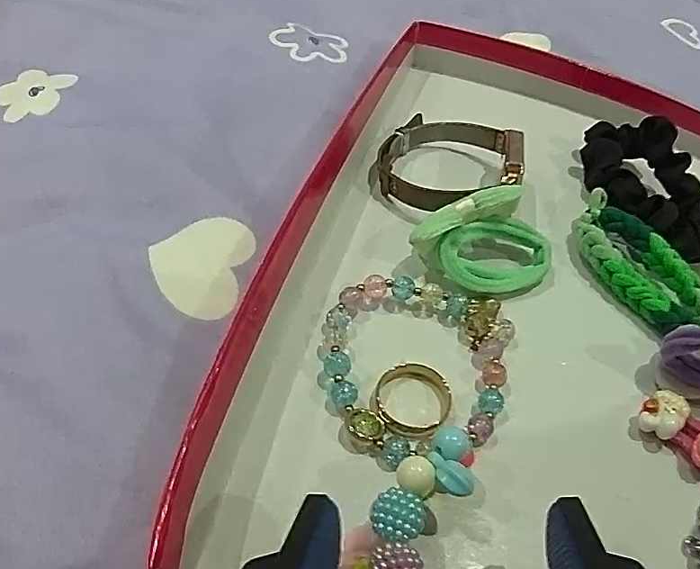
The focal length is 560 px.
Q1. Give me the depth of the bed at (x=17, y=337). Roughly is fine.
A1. 16cm.

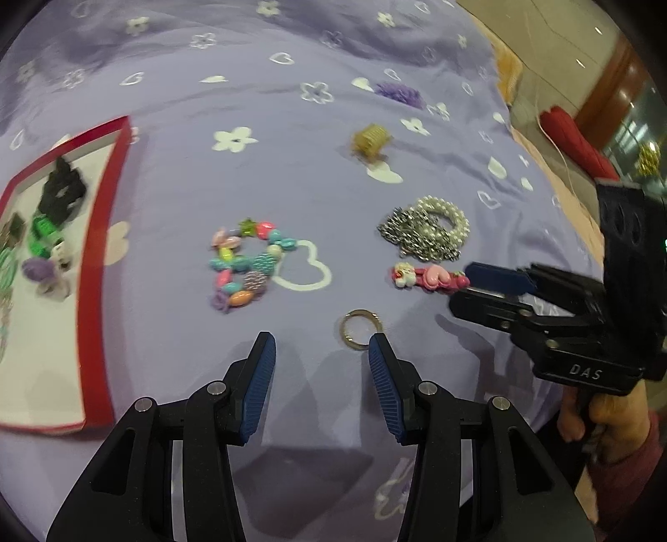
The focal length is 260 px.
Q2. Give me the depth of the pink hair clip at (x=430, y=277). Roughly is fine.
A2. 17cm.

